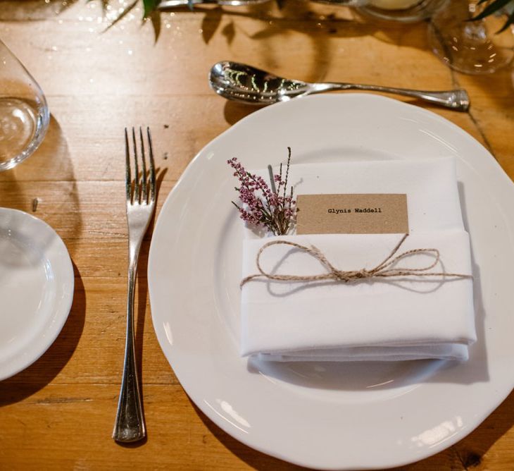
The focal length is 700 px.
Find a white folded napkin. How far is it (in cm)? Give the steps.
Position in the image: (374, 300)
Endpoints: (241, 346), (462, 225)
Size in pixels = √((462 - 241)² + (346 - 225)²) = 252 px
Actual size ≈ 15.4 cm
Depth = focal length × actual size / size in pixels = 700 × 15.4 / 252 = 42.8 cm
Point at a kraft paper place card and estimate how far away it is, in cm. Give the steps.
Position in the image: (353, 213)
Endpoints: (296, 215), (406, 213)
Size in pixels = √((406 - 296)² + (215 - 213)²) = 110 px
Actual size ≈ 7.1 cm
Depth = focal length × actual size / size in pixels = 700 × 7.1 / 110 = 45.2 cm
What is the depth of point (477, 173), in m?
0.467
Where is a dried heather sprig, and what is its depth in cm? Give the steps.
Position in the image: (265, 199)
Endpoints: (232, 158), (289, 229)
Size in pixels = √((289 - 232)² + (229 - 158)²) = 91 px
Actual size ≈ 5.9 cm
Depth = focal length × actual size / size in pixels = 700 × 5.9 / 91 = 45.4 cm
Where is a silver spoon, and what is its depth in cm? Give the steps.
Position in the image: (287, 88)
Endpoints: (209, 80), (469, 99)
Size in pixels = √((469 - 209)² + (99 - 80)²) = 261 px
Actual size ≈ 19.7 cm
Depth = focal length × actual size / size in pixels = 700 × 19.7 / 261 = 52.8 cm
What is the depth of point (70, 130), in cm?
53.8
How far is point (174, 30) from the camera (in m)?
0.565
